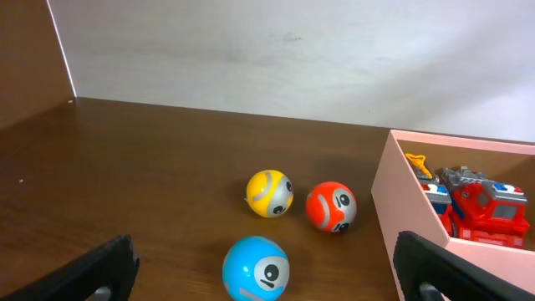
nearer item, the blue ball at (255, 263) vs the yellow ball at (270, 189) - The blue ball.
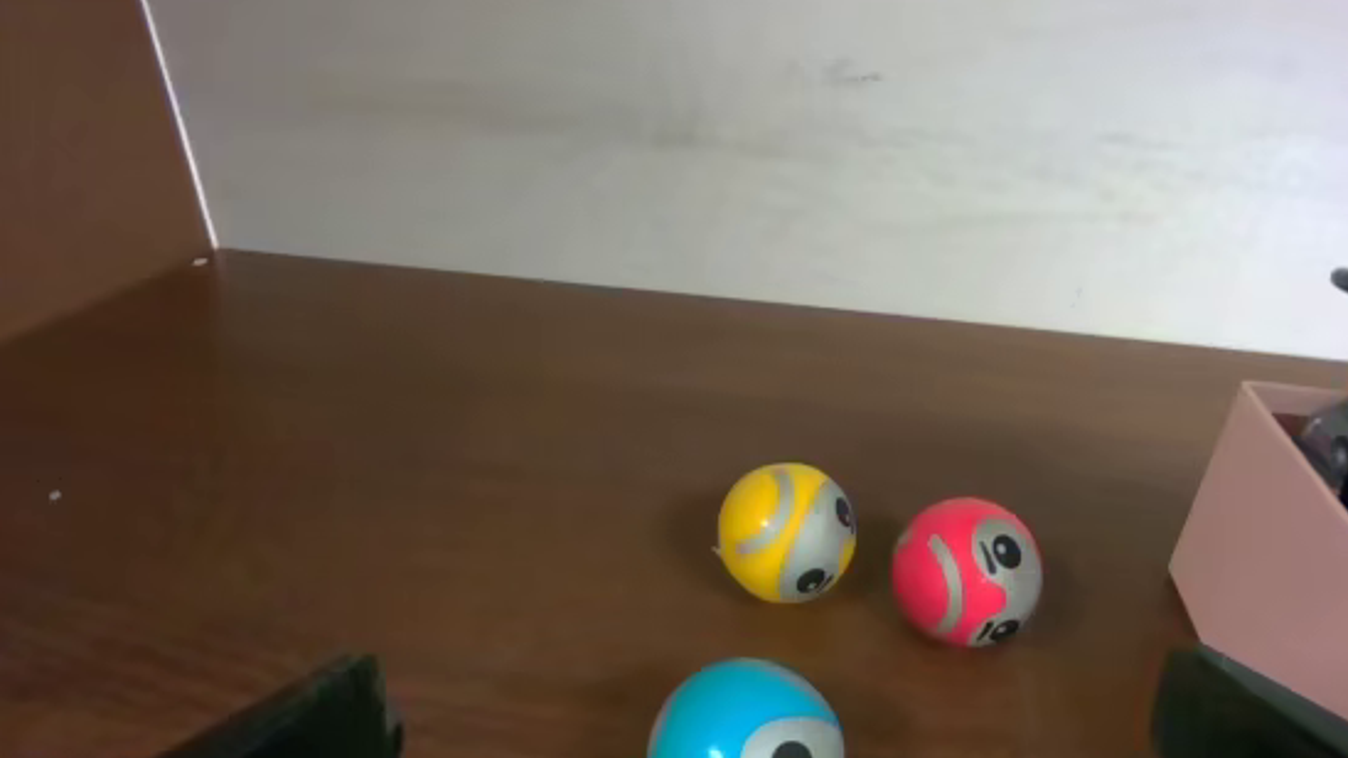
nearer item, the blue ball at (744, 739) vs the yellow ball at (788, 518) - The blue ball.
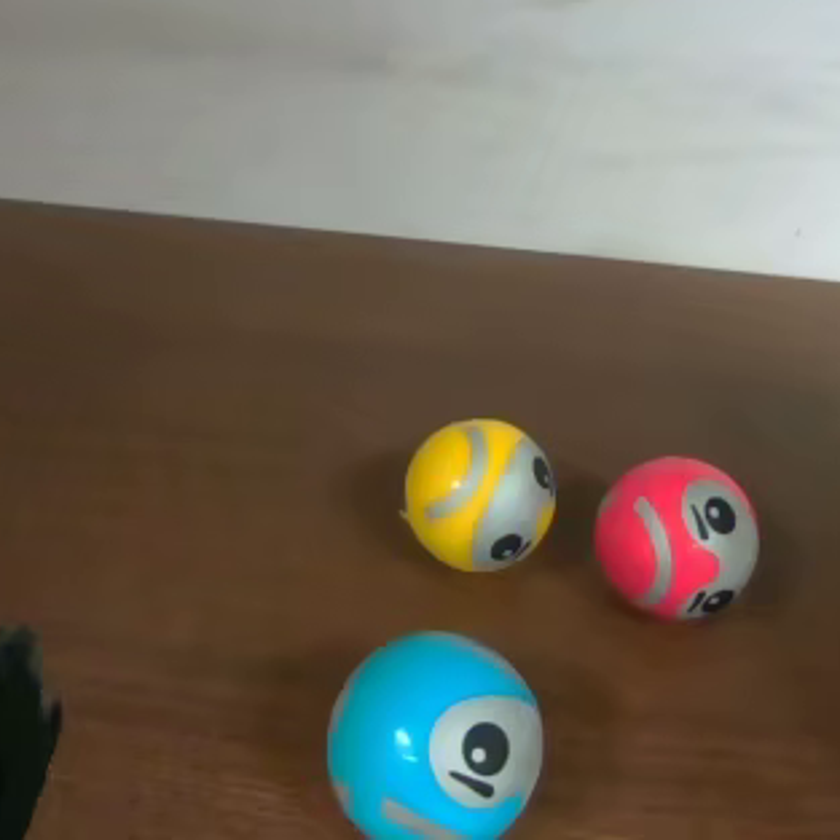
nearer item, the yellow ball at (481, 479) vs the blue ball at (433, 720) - The blue ball.
